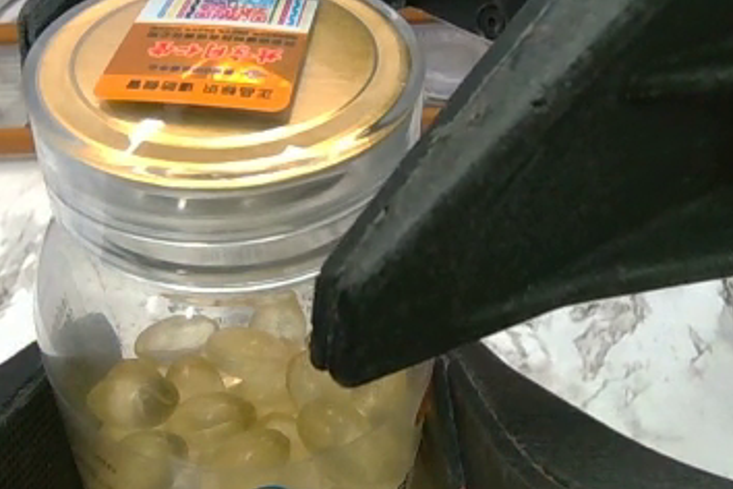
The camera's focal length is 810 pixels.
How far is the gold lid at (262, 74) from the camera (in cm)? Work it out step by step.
Actual size: about 3.7 cm
Edges: (27, 93), (415, 63)
Apparent size = sqrt((415 - 27)^2 + (93 - 63)^2) = 389 px
Depth = focal length * actual size / apparent size = 810 * 3.7 / 389 = 7.7 cm
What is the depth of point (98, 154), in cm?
6.9
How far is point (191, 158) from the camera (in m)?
0.068
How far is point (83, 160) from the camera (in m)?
0.069
